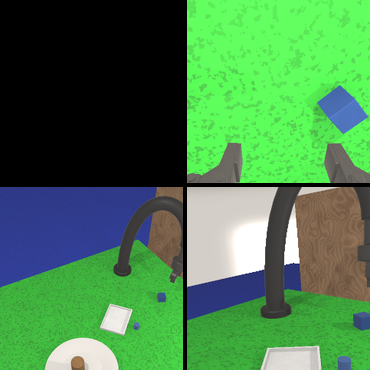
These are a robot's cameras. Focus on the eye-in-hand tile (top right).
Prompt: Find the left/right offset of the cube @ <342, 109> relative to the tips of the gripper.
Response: Something like 6.2cm to the right.

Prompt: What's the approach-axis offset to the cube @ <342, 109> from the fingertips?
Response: Looks like 5.9cm.

